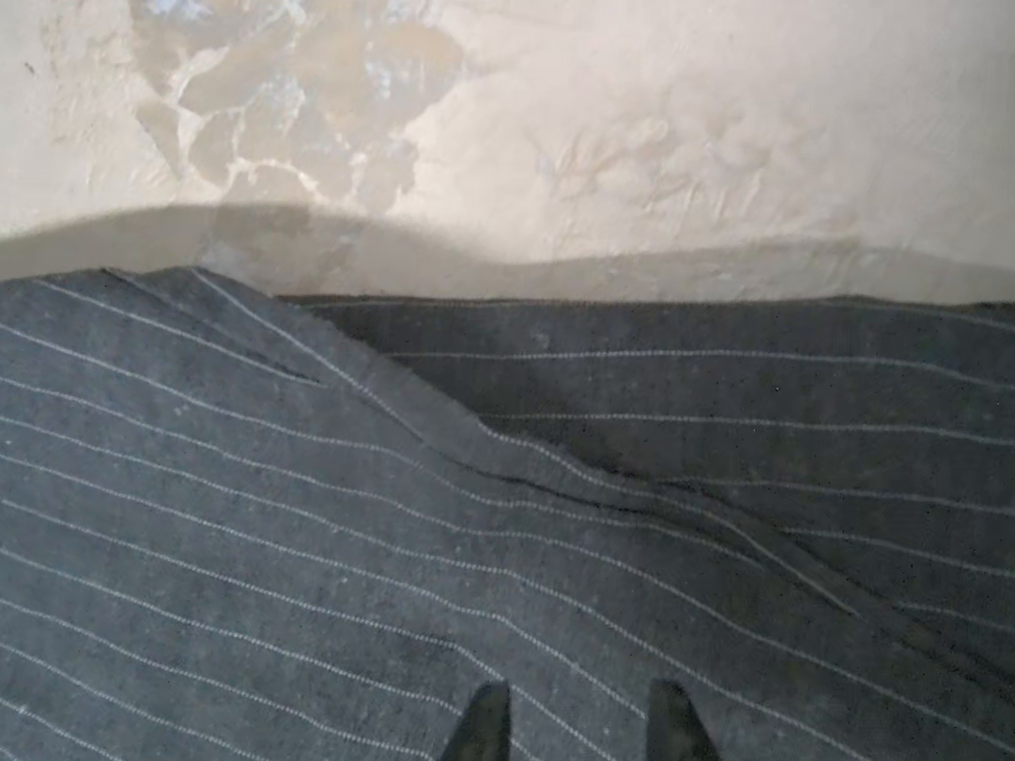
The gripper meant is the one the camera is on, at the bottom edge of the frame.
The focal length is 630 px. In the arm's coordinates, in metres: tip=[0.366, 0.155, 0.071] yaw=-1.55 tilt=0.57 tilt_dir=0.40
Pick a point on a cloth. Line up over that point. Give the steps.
Cloth: at (123, 570)
Where the gripper would land: (611, 649)
Error right in the image ≈ -0.124 m
Error up in the image ≈ 0.008 m
Image right, in the arm's axes = (cos(yaw), sin(yaw)) = (cos(-1.55), sin(-1.55)) = (0.021, -1.000)
Image up, in the arm's axes = (-sin(yaw), cos(yaw)) = (1.000, 0.021)
Move = error right * image right + error up * image up = -0.124 * (0.021, -1.000) + 0.008 * (1.000, 0.021) = (0.005, 0.124) m
Target = tip + move = (0.366, 0.155) + (0.005, 0.124) = (0.371, 0.279) m
Distance to move = sqrt(0.005^2 + 0.124^2) = 0.124 m
Already lined up (within 0.02 m)? 0.124 >= 0.02, so no
